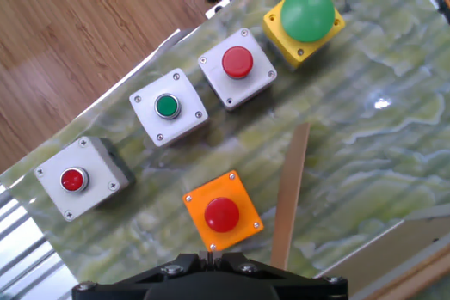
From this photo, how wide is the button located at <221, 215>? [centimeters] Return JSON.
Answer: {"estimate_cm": 3.9}
